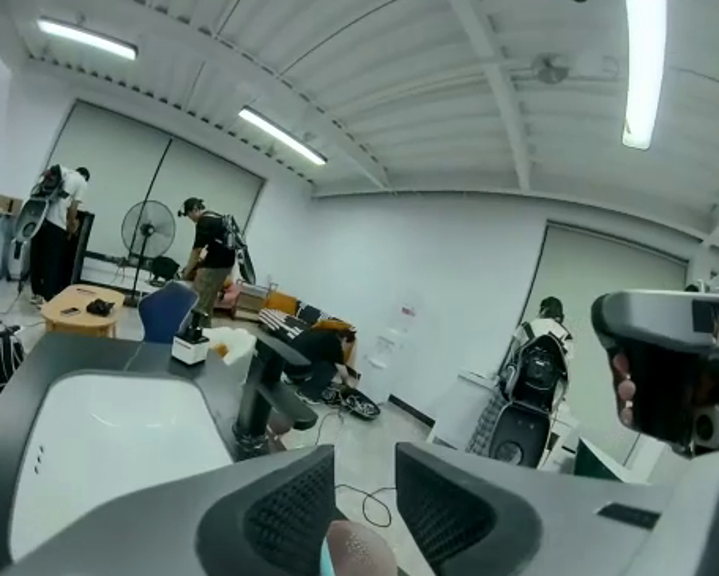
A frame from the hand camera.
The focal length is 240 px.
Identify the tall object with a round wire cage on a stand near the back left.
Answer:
It is a standing electric fan.
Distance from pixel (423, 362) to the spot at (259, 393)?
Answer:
That's roughly 259 cm.
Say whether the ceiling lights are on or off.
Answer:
The ceiling lights are on.
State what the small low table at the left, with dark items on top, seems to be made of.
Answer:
It seems to be made of light-coloured wood.
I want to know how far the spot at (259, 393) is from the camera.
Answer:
Its depth is about 33 cm.
